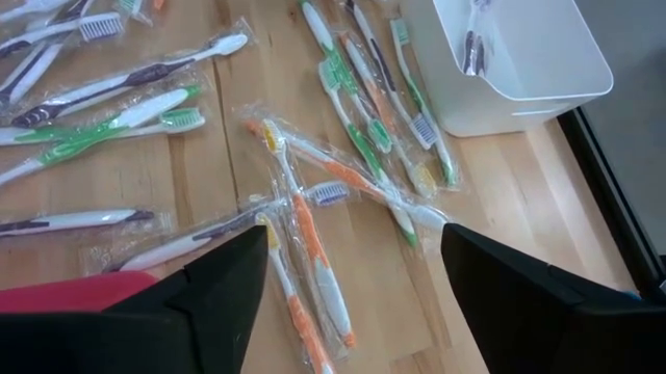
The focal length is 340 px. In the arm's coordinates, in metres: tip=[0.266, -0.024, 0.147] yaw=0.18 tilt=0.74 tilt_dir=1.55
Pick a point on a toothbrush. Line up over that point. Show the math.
Toothbrush: at (81, 98)
Where the gripper would land: (306, 282)
Offset right in the picture ≈ -0.174 m
Offset up in the picture ≈ 0.127 m
Picture right, in the arm's axes = (cos(yaw), sin(yaw)) = (cos(0.18), sin(0.18)) = (0.984, 0.179)
Picture up, in the arm's axes = (-sin(yaw), cos(yaw)) = (-0.179, 0.984)
Move = offset right · picture right + offset up · picture up = -0.174 · (0.984, 0.179) + 0.127 · (-0.179, 0.984) = (-0.194, 0.094) m
Target = tip + move = (0.266, -0.024) + (-0.194, 0.094) = (0.072, 0.070) m
Distance to move = √((-0.194)² + 0.094²) = 0.216 m
Lined up before moving (within 0.02 m)? 0.216 ≥ 0.02, so no
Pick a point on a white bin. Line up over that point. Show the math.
White bin: at (548, 73)
Where the gripper would land: (306, 282)
Offset right in the picture ≈ 0.239 m
Offset up in the picture ≈ 0.208 m
Picture right, in the arm's axes = (cos(yaw), sin(yaw)) = (cos(0.18), sin(0.18)) = (0.984, 0.179)
Picture up, in the arm's axes = (-sin(yaw), cos(yaw)) = (-0.179, 0.984)
Move = offset right · picture right + offset up · picture up = 0.239 · (0.984, 0.179) + 0.208 · (-0.179, 0.984) = (0.198, 0.247) m
Target = tip + move = (0.266, -0.024) + (0.198, 0.247) = (0.464, 0.223) m
Distance to move = √(0.198² + 0.247²) = 0.317 m
Lined up before moving (within 0.02 m)? 0.317 ≥ 0.02, so no
